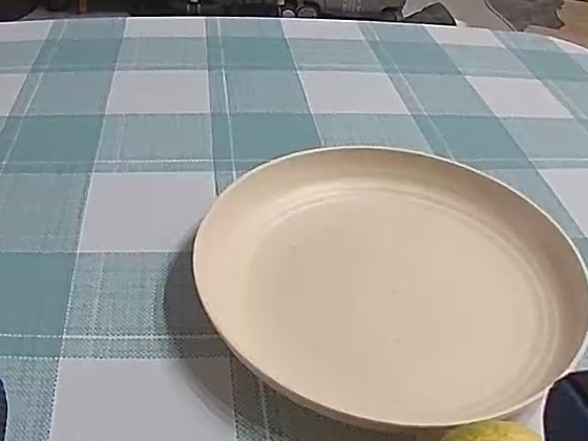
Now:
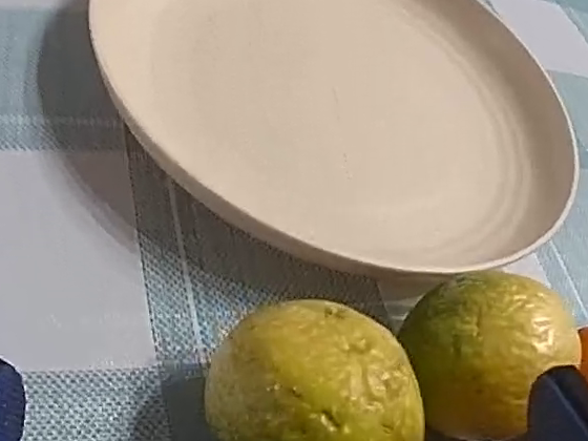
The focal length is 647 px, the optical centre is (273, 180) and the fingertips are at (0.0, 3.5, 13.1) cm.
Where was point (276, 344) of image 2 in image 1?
out of view
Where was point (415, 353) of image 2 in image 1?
out of view
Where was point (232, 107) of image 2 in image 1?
[307, 317]
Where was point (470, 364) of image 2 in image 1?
out of view
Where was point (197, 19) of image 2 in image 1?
[282, 248]
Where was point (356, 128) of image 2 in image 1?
[408, 320]
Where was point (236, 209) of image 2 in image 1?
[298, 395]
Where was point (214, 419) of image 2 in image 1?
out of view
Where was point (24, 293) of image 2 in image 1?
out of view
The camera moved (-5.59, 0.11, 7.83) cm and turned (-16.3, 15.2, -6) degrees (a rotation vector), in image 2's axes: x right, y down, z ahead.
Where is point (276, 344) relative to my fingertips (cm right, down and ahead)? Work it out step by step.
In image 1: out of view, so can't triangulate
Estimated depth ≈ 13.9 cm
Right of the camera = (x - centre x) · depth / focal length = (276 - 273) · 13.9 / 647 = 0.1 cm
Down from the camera = (y - centre y) · depth / focal length = (344 - 180) · 13.9 / 647 = 3.5 cm
Offset = (right, down, depth) - fingertips = (0.1, 3.5, 13.9) - (0.0, 3.5, 13.1) = (0.1, 0.0, 0.8) cm
Between the fingers? maybe
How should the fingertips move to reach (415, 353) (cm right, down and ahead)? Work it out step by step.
In image 1: out of view, so can't triangulate
Estimated depth ≈ 16.2 cm
Right of the camera ≈ 3.7 cm
Down from the camera ≈ 4.5 cm
Offset = (right, down, depth) - fingertips = (3.7, 4.5, 16.2) - (0.0, 3.5, 13.1) = (3.7, 1.0, 3.1) cm
Between the fingers? no
